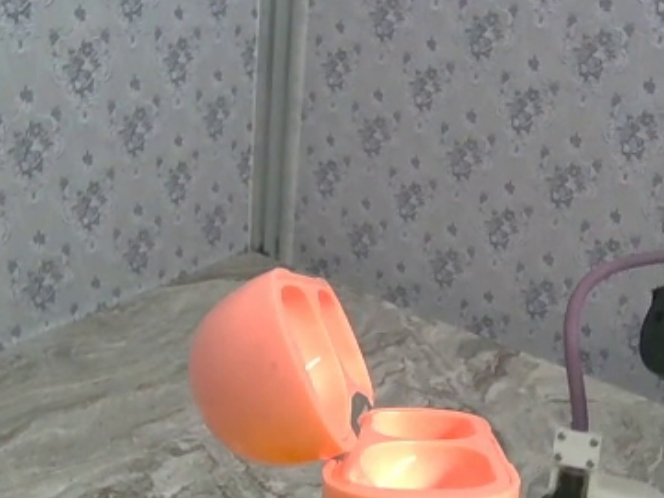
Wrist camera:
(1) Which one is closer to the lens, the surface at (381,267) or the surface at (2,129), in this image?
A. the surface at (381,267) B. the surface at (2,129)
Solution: B. the surface at (2,129)
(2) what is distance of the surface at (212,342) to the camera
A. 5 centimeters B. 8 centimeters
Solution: B. 8 centimeters
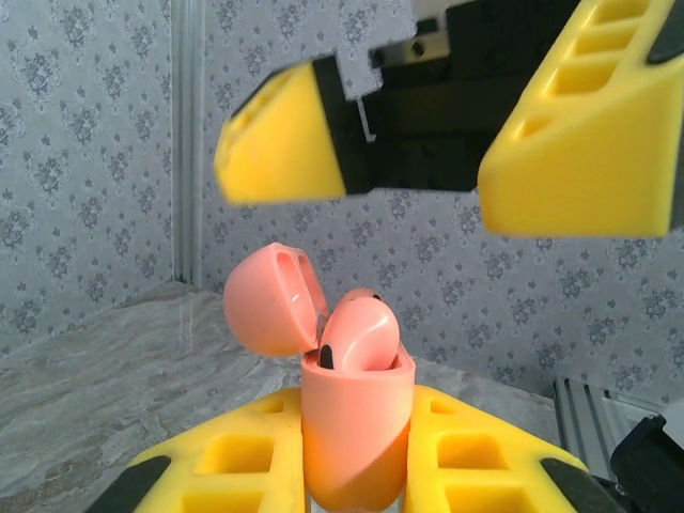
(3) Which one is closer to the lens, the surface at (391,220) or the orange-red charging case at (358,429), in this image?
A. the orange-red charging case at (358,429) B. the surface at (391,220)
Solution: A. the orange-red charging case at (358,429)
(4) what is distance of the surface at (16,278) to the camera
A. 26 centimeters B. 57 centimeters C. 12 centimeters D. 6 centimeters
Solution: B. 57 centimeters
